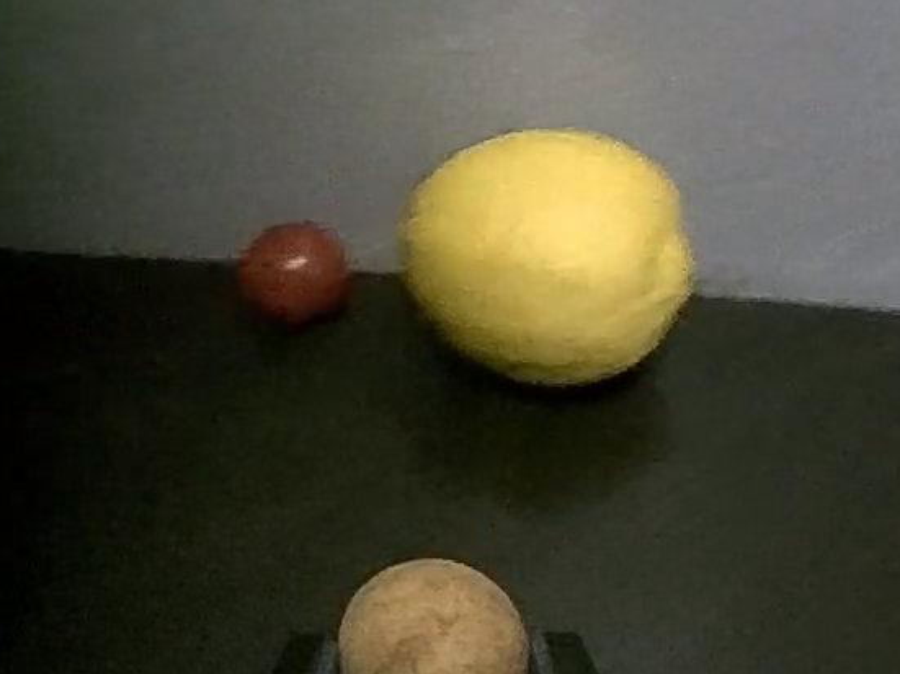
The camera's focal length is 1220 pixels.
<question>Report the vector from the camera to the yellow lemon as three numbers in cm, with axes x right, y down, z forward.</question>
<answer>(1.9, -2.3, 21.5)</answer>
